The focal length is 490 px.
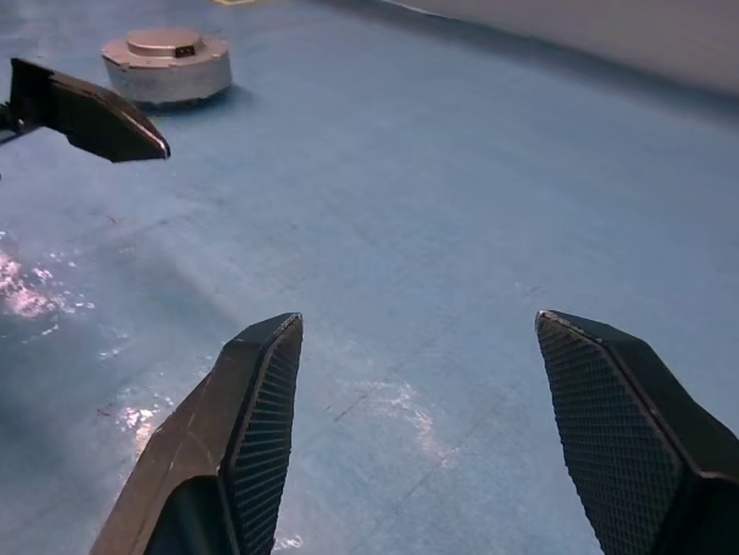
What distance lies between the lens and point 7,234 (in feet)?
0.97

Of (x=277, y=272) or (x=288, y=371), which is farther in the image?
(x=277, y=272)

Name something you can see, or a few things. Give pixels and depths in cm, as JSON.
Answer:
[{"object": "housing", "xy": [171, 85], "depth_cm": 40.9}]

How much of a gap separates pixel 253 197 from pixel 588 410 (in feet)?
0.97

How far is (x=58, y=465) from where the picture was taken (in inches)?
7.35

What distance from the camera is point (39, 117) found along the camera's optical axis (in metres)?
0.20

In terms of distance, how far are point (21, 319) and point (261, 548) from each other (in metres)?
0.23

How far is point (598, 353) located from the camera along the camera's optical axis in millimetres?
79

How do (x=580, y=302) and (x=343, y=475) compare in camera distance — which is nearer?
(x=343, y=475)

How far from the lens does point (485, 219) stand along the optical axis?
328 mm

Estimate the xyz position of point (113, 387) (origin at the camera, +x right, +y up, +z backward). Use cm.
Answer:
(-11.4, -4.9, -21.4)

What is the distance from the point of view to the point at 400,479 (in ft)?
0.61

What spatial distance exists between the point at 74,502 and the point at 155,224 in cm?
18.1

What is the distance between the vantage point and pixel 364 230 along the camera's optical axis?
12.34 inches

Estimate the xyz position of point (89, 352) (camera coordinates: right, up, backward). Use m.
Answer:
(-0.133, -0.036, -0.229)

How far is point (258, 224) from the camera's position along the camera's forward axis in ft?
1.03

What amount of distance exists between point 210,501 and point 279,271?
22.4 cm

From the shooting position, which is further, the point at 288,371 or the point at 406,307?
the point at 406,307
